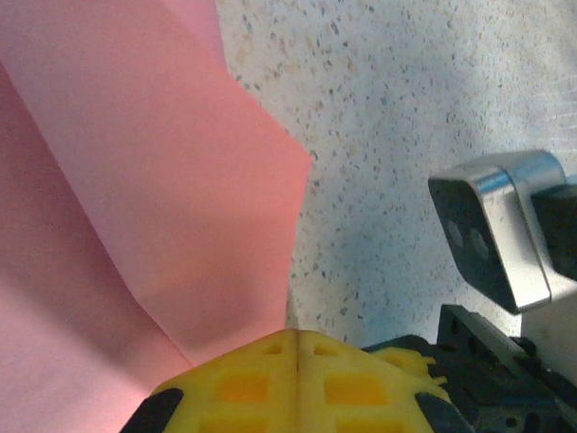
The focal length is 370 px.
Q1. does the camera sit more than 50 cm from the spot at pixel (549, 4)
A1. nope

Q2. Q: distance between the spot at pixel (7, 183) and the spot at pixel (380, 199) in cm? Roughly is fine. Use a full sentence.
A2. The 3D distance between the spot at pixel (7, 183) and the spot at pixel (380, 199) comes to 14 cm.

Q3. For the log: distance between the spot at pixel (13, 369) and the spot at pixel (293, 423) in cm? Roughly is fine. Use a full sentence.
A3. The straight-line distance between the spot at pixel (13, 369) and the spot at pixel (293, 423) is 7 cm.

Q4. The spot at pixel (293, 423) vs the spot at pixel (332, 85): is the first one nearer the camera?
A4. yep

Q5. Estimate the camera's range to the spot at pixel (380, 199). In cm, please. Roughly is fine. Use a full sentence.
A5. In this image, the depth of the spot at pixel (380, 199) is roughly 17 cm.

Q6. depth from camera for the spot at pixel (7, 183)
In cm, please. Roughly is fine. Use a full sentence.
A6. The spot at pixel (7, 183) appears at a camera distance of 8 cm.

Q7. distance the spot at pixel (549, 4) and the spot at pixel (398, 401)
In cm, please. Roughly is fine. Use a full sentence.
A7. The direct distance between the spot at pixel (549, 4) and the spot at pixel (398, 401) works out to 42 cm.

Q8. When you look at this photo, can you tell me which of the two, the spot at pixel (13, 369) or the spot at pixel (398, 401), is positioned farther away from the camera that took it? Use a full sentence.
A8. Seen from the camera, of the spot at pixel (13, 369) and the spot at pixel (398, 401) the further one is the spot at pixel (13, 369).

